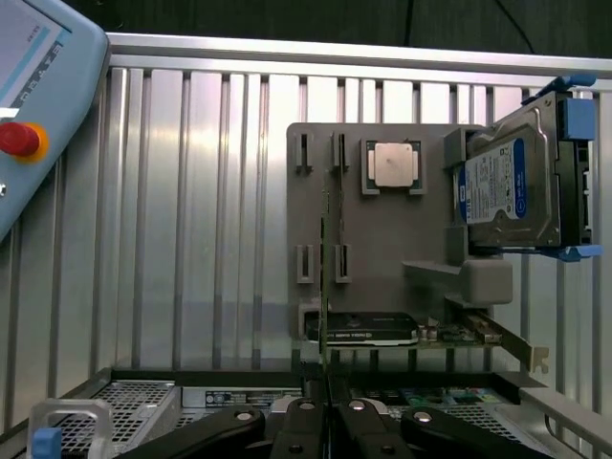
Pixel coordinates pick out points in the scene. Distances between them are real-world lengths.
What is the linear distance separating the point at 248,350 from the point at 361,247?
15.3cm

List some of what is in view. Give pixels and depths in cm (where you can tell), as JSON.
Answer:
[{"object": "ram", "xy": [326, 287]}, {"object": "hard drive", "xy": [512, 186], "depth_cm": 28.1}, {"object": "pendant", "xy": [38, 105], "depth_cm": 33.5}, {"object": "processor chip", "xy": [393, 164], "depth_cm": 36.9}]

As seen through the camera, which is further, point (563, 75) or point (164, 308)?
point (563, 75)

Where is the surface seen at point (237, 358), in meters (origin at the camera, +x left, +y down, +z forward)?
(0.067, 0.124, 0.375)

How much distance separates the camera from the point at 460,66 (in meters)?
0.401

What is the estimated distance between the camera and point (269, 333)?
1.237 feet

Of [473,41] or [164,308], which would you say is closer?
[164,308]

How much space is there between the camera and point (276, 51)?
0.387m

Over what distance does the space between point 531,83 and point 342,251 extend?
0.277 metres

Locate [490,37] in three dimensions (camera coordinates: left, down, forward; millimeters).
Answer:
(-649, -689, 1308)

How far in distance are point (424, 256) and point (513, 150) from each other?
13.7 centimetres

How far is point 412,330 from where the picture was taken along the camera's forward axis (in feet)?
1.002

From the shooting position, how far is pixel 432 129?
388 millimetres

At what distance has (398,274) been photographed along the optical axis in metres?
0.379

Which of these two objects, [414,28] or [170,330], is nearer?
[170,330]

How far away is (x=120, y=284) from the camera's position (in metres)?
0.371

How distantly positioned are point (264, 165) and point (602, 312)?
392 mm

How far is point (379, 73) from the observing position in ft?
1.290
